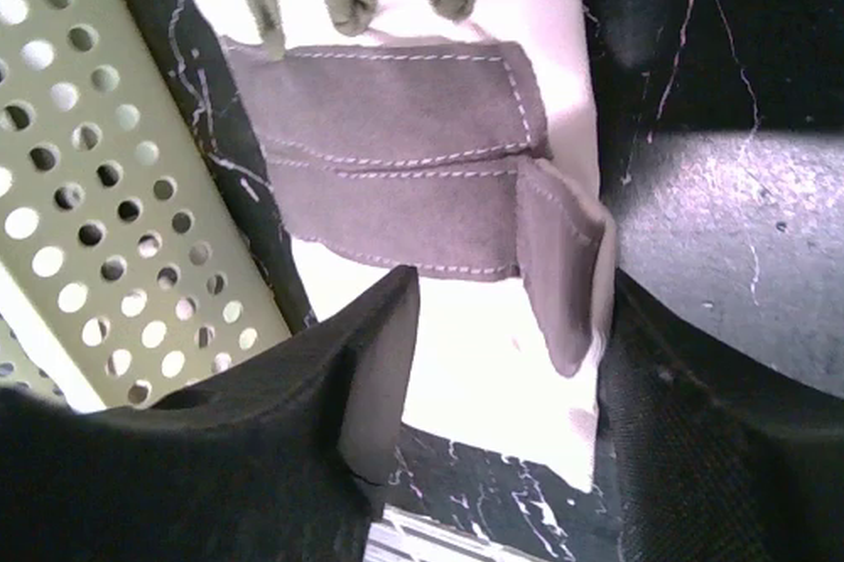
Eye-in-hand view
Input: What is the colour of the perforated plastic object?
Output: The perforated plastic object is pale green.
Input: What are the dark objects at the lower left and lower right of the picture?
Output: The gripper's fingers
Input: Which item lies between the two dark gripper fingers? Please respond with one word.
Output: Glove
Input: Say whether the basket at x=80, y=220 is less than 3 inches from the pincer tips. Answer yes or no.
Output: no
